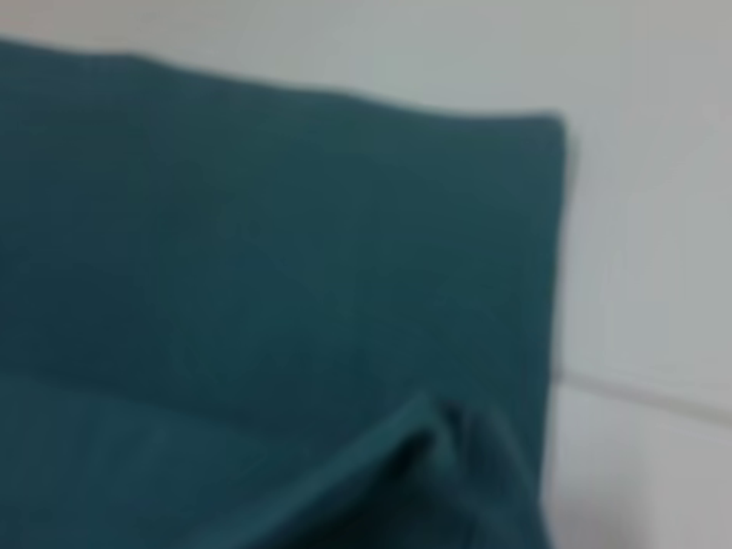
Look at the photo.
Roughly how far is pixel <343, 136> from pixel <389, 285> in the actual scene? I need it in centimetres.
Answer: Estimated: 9.3 cm.
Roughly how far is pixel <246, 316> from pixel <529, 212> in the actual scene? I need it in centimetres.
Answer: Estimated: 12.8 cm.
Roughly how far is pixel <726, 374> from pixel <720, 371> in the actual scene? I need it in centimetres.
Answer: Estimated: 0.2 cm.
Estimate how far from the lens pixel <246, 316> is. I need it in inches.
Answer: Depth: 13.4 in.
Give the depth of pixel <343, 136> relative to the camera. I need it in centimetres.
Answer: The camera is 41.8 cm from pixel <343, 136>.
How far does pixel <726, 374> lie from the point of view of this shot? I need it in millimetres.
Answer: Roughly 335 mm.
